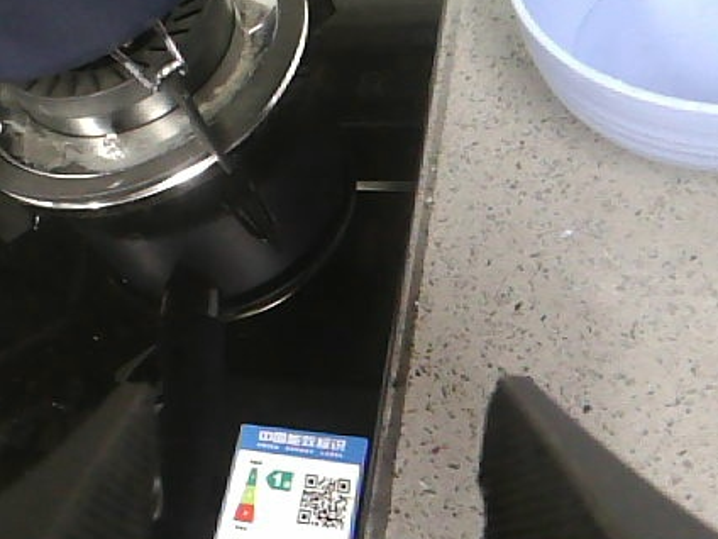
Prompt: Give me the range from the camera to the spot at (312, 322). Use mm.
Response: 309 mm.

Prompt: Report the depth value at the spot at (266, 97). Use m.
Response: 0.357 m.

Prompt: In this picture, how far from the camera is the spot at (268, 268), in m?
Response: 0.324 m.

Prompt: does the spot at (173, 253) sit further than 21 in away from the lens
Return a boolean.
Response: False

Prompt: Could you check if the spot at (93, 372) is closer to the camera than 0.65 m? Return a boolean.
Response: True

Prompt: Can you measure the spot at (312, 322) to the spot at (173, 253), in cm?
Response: 7.0 cm.

